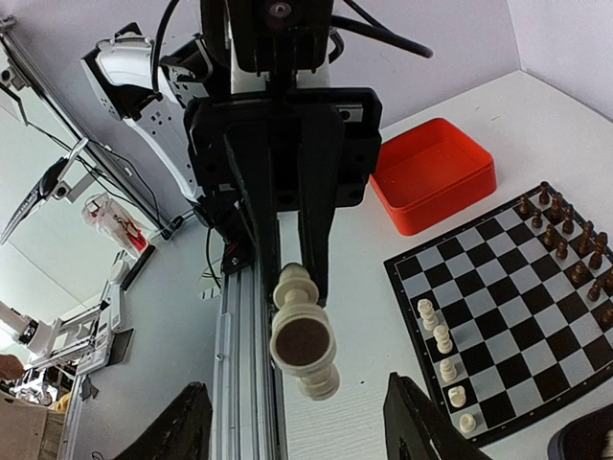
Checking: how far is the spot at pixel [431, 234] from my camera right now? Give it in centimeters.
The camera is 46.8 cm from the spot at pixel [431, 234].

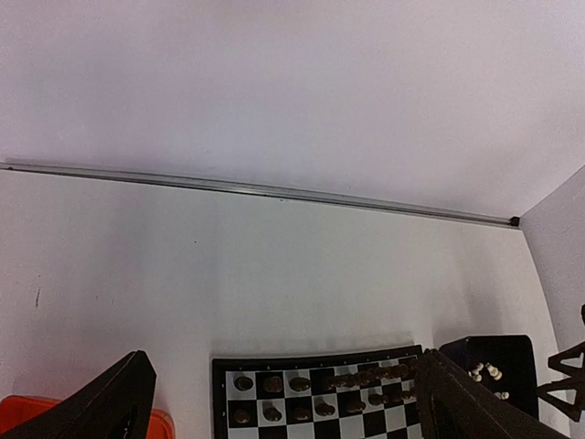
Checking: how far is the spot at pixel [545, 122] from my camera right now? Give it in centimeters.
The camera is 38.4 cm from the spot at pixel [545, 122].

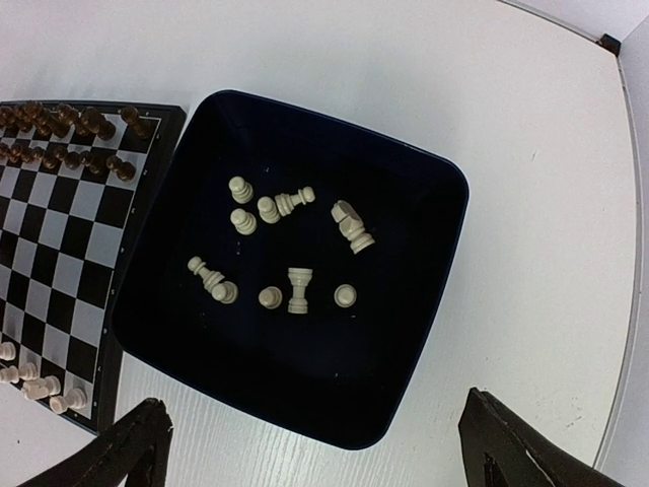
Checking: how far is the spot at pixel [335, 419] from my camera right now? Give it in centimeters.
The camera is 21.4 cm from the spot at pixel [335, 419].

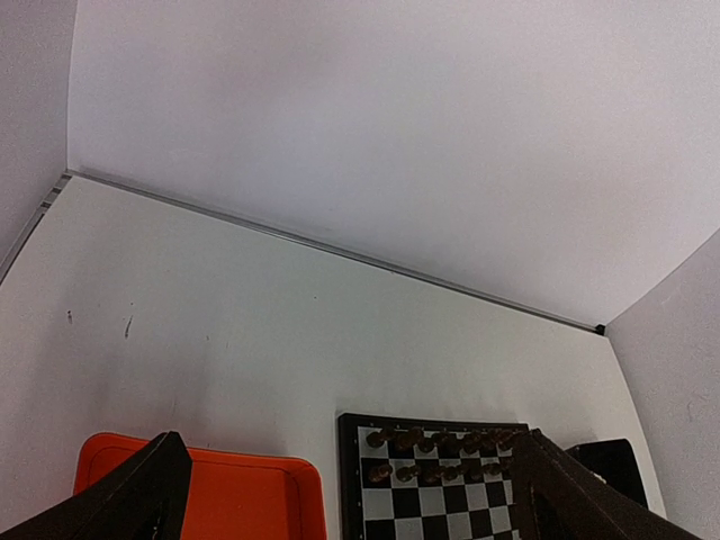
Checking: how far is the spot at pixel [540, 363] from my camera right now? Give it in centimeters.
The camera is 58.8 cm from the spot at pixel [540, 363].

